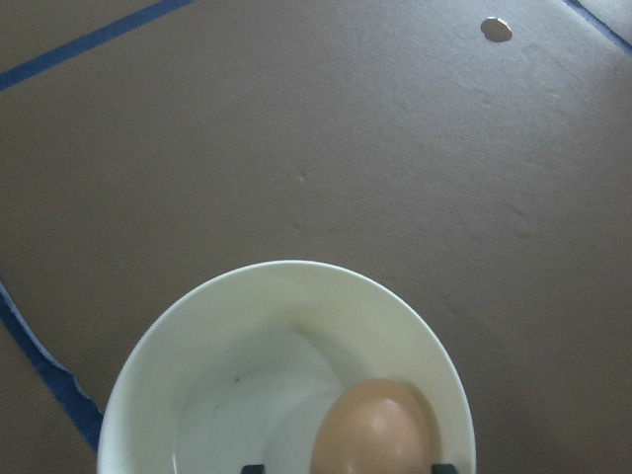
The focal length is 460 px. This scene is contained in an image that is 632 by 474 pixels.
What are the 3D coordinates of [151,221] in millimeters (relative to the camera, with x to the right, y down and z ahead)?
(-78, -9, 218)

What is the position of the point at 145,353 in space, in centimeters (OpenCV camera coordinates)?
(-6.0, 4.0, 16.1)

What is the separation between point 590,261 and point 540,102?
0.109 metres

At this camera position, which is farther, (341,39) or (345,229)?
(341,39)

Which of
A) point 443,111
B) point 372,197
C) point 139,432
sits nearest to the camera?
point 139,432

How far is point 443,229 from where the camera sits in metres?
0.241

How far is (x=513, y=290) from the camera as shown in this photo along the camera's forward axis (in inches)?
9.15

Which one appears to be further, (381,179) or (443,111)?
(443,111)

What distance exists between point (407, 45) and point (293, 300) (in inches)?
7.59

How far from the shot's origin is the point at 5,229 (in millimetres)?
205

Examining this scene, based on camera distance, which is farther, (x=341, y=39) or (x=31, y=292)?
(x=341, y=39)

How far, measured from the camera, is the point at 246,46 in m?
0.272

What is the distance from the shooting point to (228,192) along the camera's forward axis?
23.1cm

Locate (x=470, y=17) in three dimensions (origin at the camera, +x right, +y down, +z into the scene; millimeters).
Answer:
(106, -153, 315)

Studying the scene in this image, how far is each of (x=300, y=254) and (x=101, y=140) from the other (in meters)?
0.116

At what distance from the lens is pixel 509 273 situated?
0.775 ft

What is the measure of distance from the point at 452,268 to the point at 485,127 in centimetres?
9.7

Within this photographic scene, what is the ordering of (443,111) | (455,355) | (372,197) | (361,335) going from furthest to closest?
(443,111), (372,197), (455,355), (361,335)

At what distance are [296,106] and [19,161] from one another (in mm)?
143

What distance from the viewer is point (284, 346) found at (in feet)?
0.653

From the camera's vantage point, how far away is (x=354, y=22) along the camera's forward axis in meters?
0.294

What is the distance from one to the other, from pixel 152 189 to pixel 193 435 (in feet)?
0.379

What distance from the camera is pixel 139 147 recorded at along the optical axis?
0.233m
